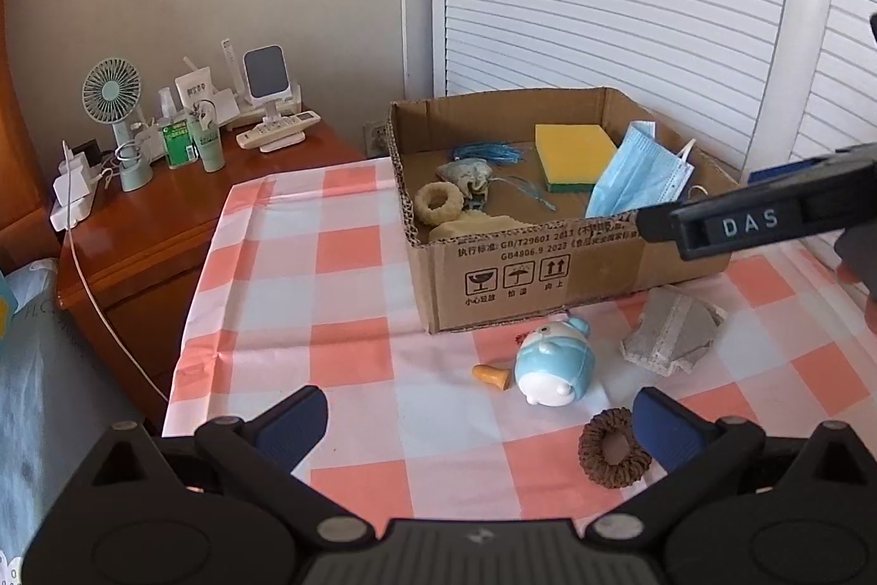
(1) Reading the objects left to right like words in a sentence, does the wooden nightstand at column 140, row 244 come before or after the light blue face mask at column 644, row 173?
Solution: before
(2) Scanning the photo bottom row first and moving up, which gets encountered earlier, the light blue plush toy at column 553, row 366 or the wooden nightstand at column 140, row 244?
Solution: the light blue plush toy
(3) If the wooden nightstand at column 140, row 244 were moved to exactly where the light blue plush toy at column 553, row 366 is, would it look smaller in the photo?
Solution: no
